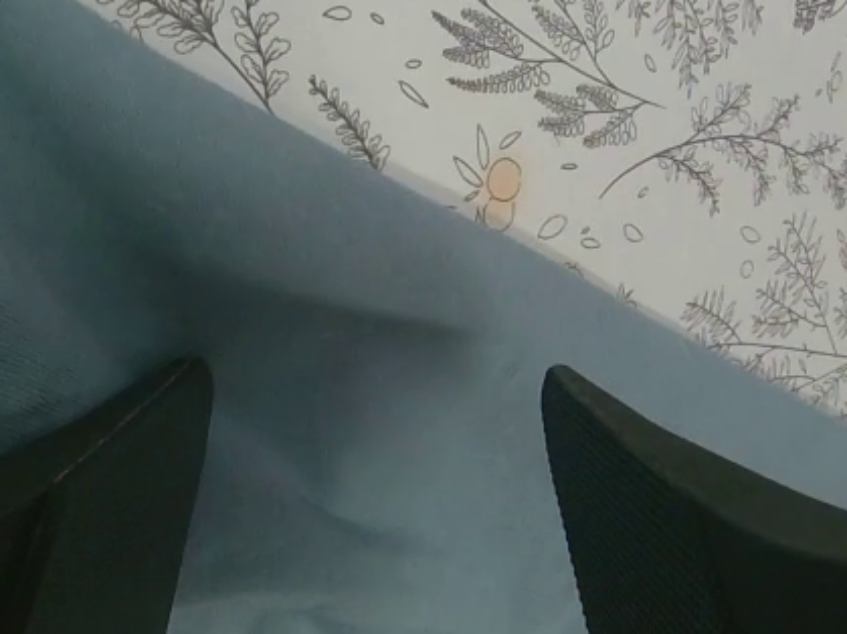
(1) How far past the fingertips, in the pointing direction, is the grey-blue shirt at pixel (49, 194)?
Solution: About 0.8 cm
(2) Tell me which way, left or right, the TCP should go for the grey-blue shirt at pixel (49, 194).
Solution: Left
